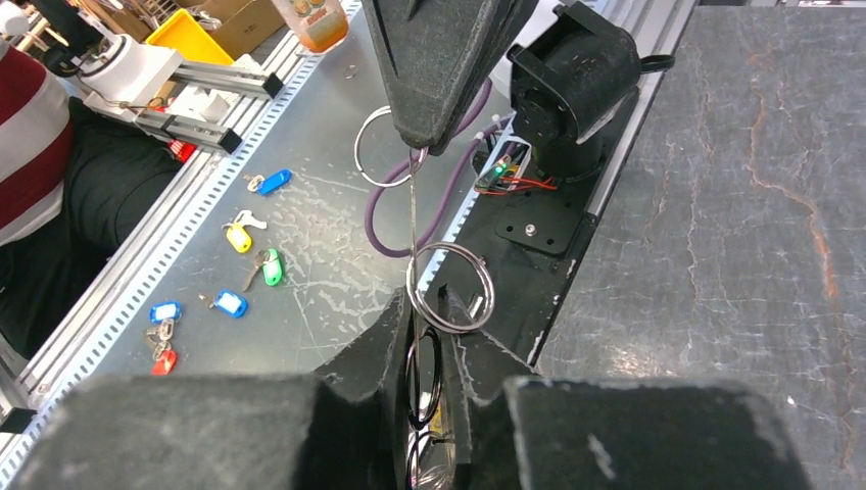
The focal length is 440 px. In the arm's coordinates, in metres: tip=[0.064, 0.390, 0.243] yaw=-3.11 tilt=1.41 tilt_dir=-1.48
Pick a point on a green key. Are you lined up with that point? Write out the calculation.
Green key: at (272, 270)
Spot straight below the gripper: (523, 406)
Gap right in the picture ≈ -0.260 m
Gap up in the picture ≈ 0.156 m
Picture right, in the arm's axes = (cos(yaw), sin(yaw)) = (cos(-3.11), sin(-3.11)) = (-1.000, -0.032)
Picture up, in the arm's axes = (-sin(yaw), cos(yaw)) = (0.032, -1.000)
Move = gap right · picture right + gap up · picture up = -0.260 · (-1.000, -0.032) + 0.156 · (0.032, -1.000) = (0.265, -0.148) m
Goal = tip + move = (0.064, 0.390) + (0.265, -0.148) = (0.329, 0.242) m
Distance to move = √(0.265² + (-0.148)²) = 0.304 m
Lined up (within 0.02 m)? 0.304 ≥ 0.02, so no
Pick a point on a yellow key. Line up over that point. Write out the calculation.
Yellow key: at (239, 237)
Spot straight below the gripper: (523, 406)
Gap right in the picture ≈ -0.318 m
Gap up in the picture ≈ 0.209 m
Picture right, in the arm's axes = (cos(yaw), sin(yaw)) = (cos(-3.11), sin(-3.11)) = (-1.000, -0.032)
Picture up, in the arm's axes = (-sin(yaw), cos(yaw)) = (0.032, -1.000)
Move = gap right · picture right + gap up · picture up = -0.318 · (-1.000, -0.032) + 0.209 · (0.032, -1.000) = (0.325, -0.199) m
Goal = tip + move = (0.064, 0.390) + (0.325, -0.199) = (0.389, 0.191) m
Distance to move = √(0.325² + (-0.199)²) = 0.381 m
Lined up already (within 0.02 m)? 0.381 ≥ 0.02, so no
